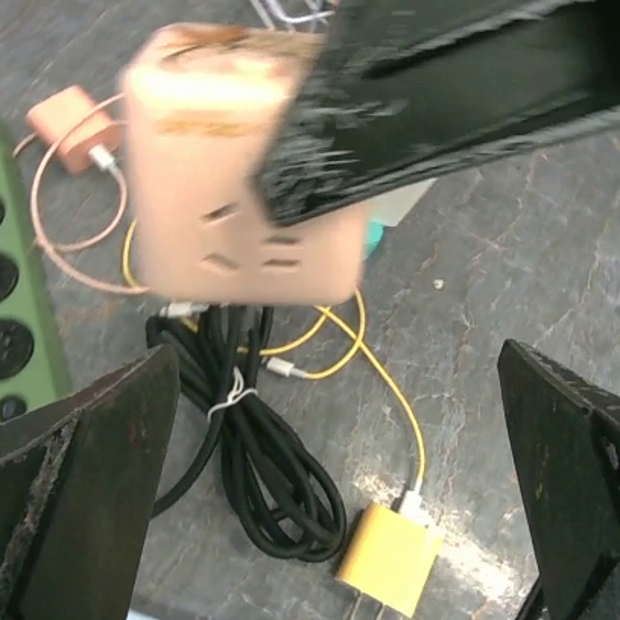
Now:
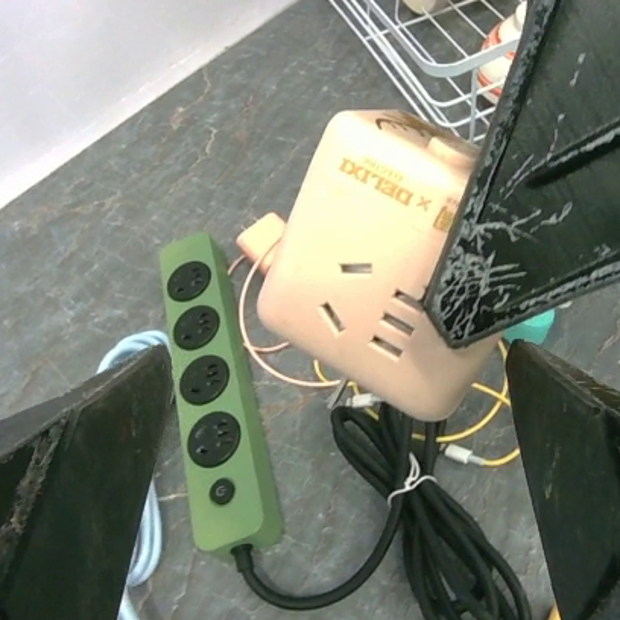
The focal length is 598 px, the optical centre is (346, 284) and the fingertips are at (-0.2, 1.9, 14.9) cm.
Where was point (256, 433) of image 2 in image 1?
[51, 343]
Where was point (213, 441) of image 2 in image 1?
out of view
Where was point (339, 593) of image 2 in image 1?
[151, 512]
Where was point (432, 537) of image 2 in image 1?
[254, 450]
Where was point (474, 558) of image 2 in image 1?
[295, 467]
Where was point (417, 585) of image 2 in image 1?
[236, 498]
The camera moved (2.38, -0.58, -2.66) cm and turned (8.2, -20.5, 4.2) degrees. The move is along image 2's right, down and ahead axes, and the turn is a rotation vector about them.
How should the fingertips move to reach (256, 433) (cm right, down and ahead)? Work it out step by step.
Same point in image 1: (51, 343)
Lens distortion: small
Without the rotation = (51, 343) rotated by (-8.2, 20.5, -4.2) degrees = (289, 434)
Disparity in x = 289 - 256 = 33 px
Pixels from centre = 289 - 346 = -57 px
Depth = (focal length × move right - pixels from centre × move ahead) / disparity = (598 × 2.38 - (-57) × (-2.66)) / 33 = (1423.24 - 151.62) / 33 = 1271.62 / 33 = 38.5 cm
Right of the camera = (x - centre x) × depth / focal length = (256 - 346) × 38.5 / 598 = -5.8 cm
Down from the camera = (y - centre y) × depth / focal length = (433 - 284) × 38.5 / 598 = 9.6 cm
From the fingertips = (right, down, depth) - fingertips = (-5.8, 9.6, 38.5) - (-0.2, 1.9, 14.9) = (-5.6, 7.7, 23.6) cm
Between the fingers? no
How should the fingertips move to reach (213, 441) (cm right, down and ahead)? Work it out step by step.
Same point in image 1: out of view, so can't triangulate
Depth ≈ 37.5 cm
Right of the camera = (x - centre x) × depth / focal length = (213 - 346) × 37.5 / 598 = -8.3 cm
Down from the camera = (y - centre y) × depth / focal length = (441 - 284) × 37.5 / 598 = 9.8 cm
From the fingertips = (right, down, depth) - fingertips = (-8.3, 9.8, 37.5) - (-0.2, 1.9, 14.9) = (-8.1, 7.9, 22.6) cm
Between the fingers? no
